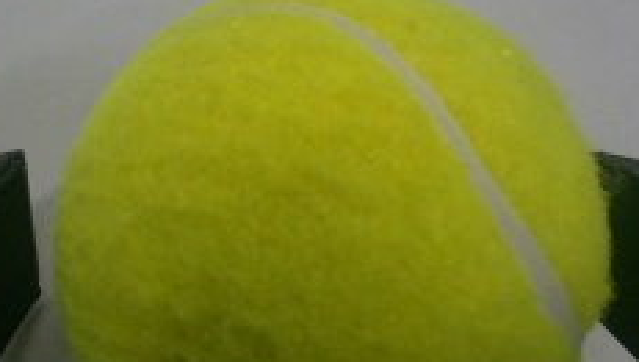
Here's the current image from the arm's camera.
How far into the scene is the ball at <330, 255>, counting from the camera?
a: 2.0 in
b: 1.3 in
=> a: 2.0 in
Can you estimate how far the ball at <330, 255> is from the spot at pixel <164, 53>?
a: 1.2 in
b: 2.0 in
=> a: 1.2 in
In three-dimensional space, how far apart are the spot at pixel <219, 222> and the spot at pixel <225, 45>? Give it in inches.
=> 0.7 in
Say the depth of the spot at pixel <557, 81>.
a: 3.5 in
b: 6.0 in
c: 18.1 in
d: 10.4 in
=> b: 6.0 in
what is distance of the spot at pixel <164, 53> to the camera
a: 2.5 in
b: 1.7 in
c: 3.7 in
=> a: 2.5 in
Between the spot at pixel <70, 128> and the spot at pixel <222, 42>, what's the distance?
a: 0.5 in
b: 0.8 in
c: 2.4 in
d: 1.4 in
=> c: 2.4 in
